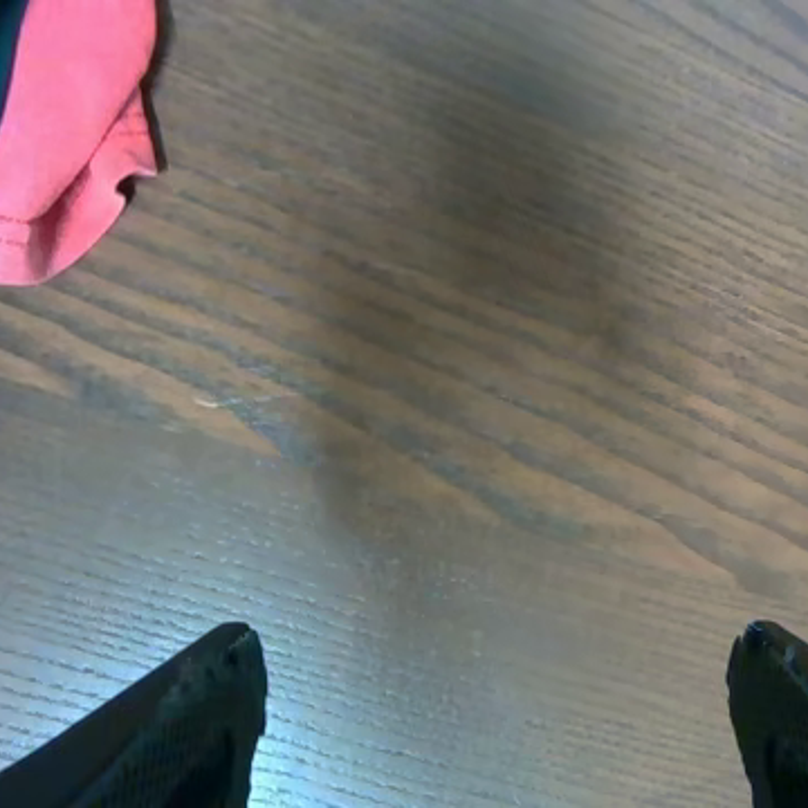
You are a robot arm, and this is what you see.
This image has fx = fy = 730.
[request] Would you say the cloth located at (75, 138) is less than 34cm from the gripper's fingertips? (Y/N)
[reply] Y.
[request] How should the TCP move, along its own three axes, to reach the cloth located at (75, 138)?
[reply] 11.9cm left, 5.1cm up, 14.4cm forward.
